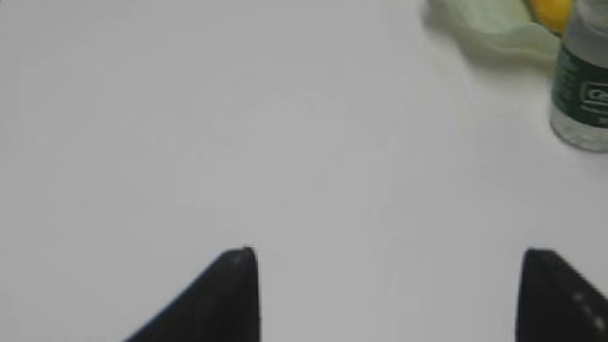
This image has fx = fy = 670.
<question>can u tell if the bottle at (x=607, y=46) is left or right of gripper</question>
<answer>right</answer>
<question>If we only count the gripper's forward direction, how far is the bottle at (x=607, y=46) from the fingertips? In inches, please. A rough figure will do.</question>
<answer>12</answer>
